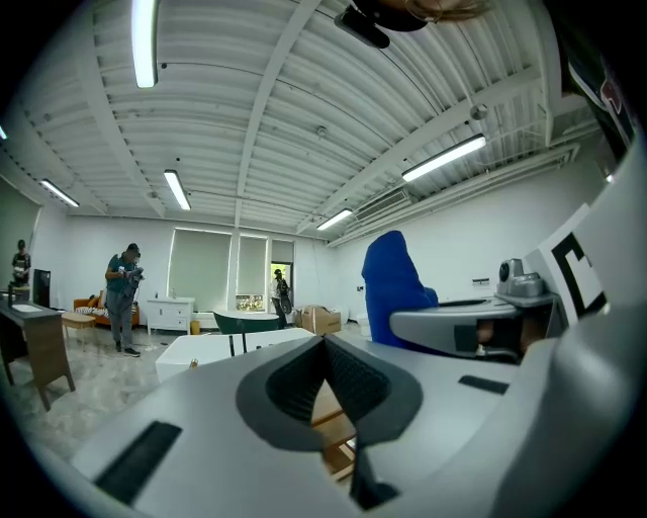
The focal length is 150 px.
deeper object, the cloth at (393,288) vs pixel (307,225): pixel (307,225)
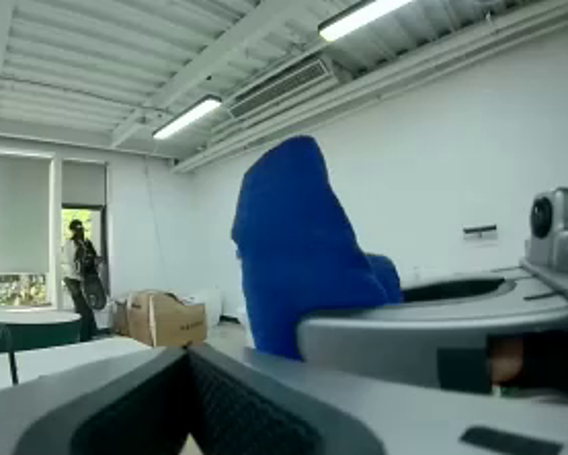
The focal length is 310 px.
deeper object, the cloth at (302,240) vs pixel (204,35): pixel (204,35)
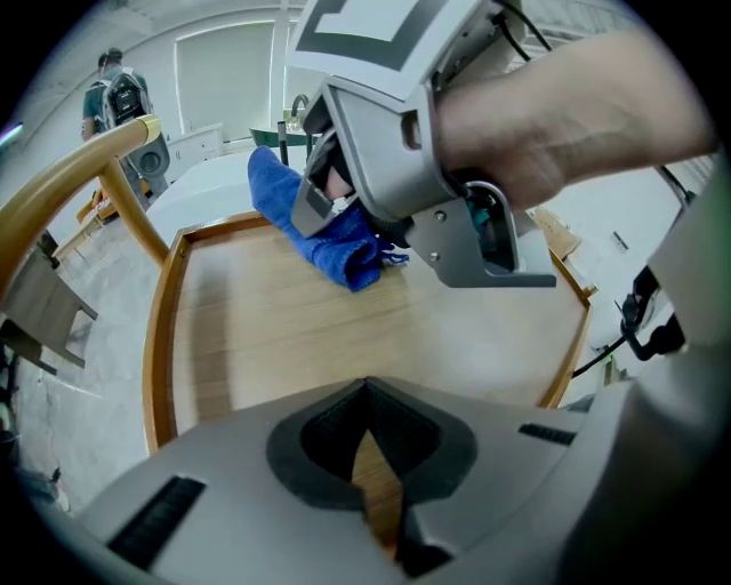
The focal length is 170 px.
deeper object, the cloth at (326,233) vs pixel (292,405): the cloth at (326,233)
